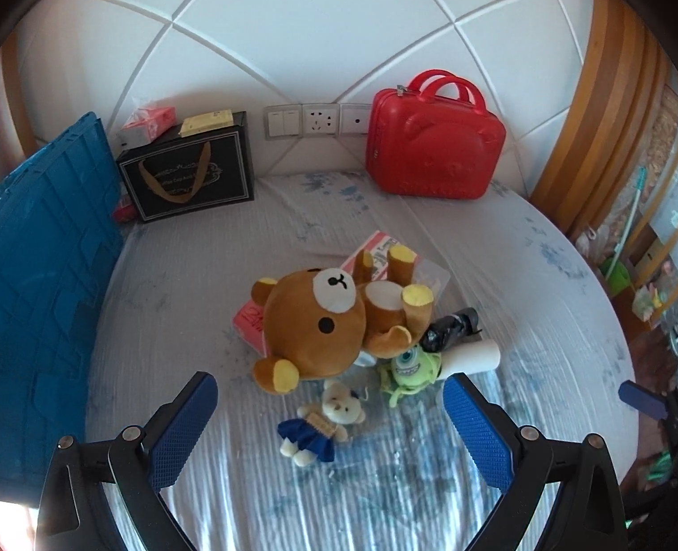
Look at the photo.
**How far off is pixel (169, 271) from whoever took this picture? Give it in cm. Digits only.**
43.5

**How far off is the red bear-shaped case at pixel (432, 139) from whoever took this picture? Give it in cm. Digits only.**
47.1

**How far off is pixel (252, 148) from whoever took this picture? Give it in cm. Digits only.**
58.0

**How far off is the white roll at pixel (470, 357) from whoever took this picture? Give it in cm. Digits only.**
32.9

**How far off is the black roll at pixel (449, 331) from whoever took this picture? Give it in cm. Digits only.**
30.0

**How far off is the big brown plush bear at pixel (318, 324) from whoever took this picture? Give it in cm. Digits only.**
24.4

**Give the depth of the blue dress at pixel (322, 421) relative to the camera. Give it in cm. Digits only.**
27.9

